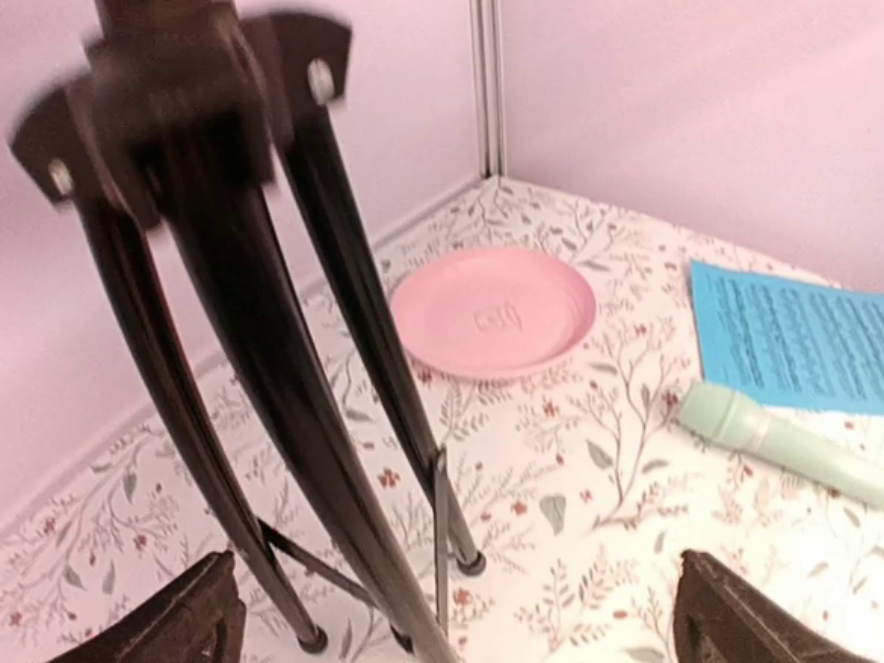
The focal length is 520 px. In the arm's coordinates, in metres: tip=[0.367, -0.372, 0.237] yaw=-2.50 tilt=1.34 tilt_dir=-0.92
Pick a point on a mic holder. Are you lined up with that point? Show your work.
Mic holder: pixel (148, 123)
Where the gripper would land if it went straight down: below the image
Offset right in the image ≈ -0.035 m
Offset up in the image ≈ 0.017 m
Image right, in the arm's axes = (cos(yaw), sin(yaw)) = (cos(-2.50), sin(-2.50)) = (-0.801, -0.598)
Image up, in the arm's axes = (-sin(yaw), cos(yaw)) = (0.598, -0.801)
Move = offset right × image right + offset up × image up = -0.035 × (-0.801, -0.598) + 0.017 × (0.598, -0.801) = (0.038, 0.007) m
Target = tip + move = (0.367, -0.372) + (0.038, 0.007) = (0.405, -0.365) m
Length of the move = √(0.038² + 0.007²) = 0.039 m
Lined up (within 0.02 m)? 0.039 ≥ 0.02, so no
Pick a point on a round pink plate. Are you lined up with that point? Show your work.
Round pink plate: pixel (484, 311)
Where the gripper would land if it went straight down: below the image
Offset right in the image ≈ 0.015 m
Offset up in the image ≈ 0.368 m
Image right, in the arm's axes = (cos(yaw), sin(yaw)) = (cos(-2.50), sin(-2.50)) = (-0.801, -0.598)
Image up, in the arm's axes = (-sin(yaw), cos(yaw)) = (0.598, -0.801)
Move = offset right × image right + offset up × image up = 0.015 × (-0.801, -0.598) + 0.368 × (0.598, -0.801) = (0.208, -0.304) m
Target = tip + move = (0.367, -0.372) + (0.208, -0.304) = (0.575, -0.676) m
Length of the move = √(0.208² + (-0.304)²) = 0.368 m
Lined up (within 0.02 m)? 0.368 ≥ 0.02, so no
